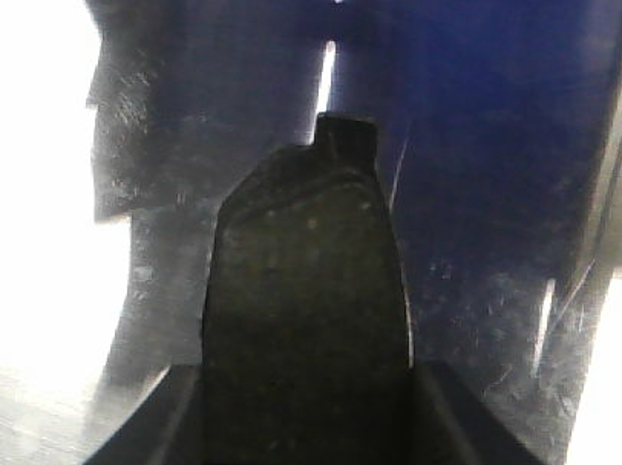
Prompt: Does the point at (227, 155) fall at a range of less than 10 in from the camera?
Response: no

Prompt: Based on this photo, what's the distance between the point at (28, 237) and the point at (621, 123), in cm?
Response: 31.7 cm

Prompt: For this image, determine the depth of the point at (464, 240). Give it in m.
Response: 0.392 m

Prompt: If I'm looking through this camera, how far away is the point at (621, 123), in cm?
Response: 41.8 cm

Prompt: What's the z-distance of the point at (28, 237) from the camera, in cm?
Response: 37.0 cm

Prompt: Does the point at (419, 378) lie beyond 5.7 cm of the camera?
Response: yes

